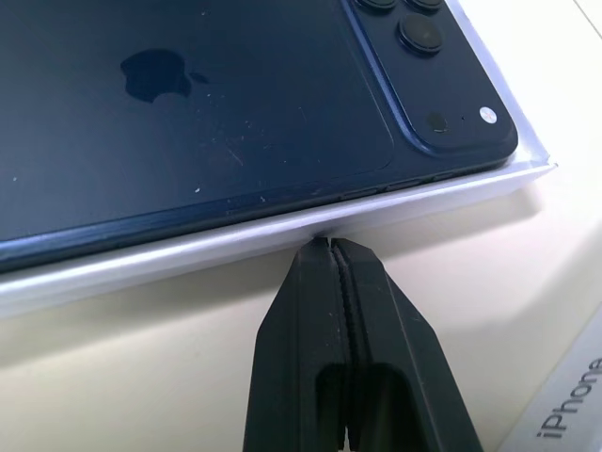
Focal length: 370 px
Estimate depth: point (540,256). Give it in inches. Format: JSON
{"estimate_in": 4.9}

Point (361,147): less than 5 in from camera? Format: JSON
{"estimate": true}

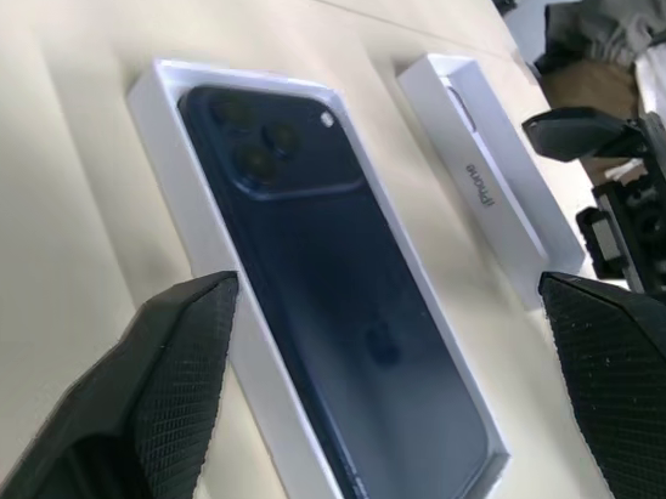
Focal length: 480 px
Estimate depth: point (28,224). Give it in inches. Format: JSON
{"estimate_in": 4.9}

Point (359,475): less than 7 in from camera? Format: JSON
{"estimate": true}

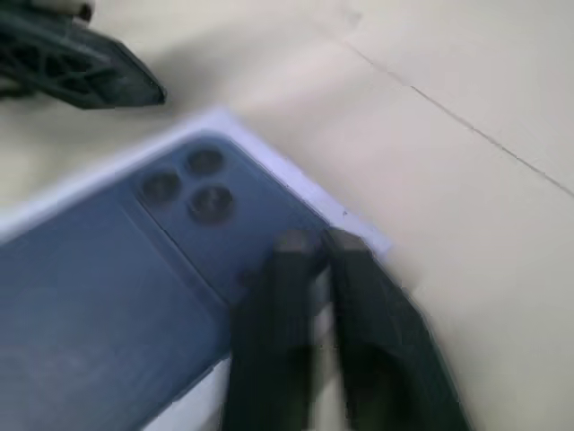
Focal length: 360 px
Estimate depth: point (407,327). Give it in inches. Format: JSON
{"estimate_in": 2.5}

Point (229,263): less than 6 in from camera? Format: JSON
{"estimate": true}

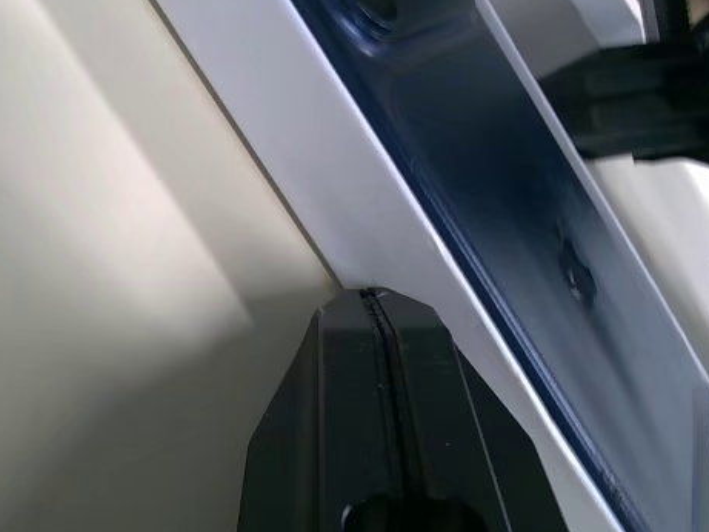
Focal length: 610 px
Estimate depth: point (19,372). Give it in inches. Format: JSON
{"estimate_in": 2.6}

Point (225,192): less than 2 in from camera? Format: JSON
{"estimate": false}

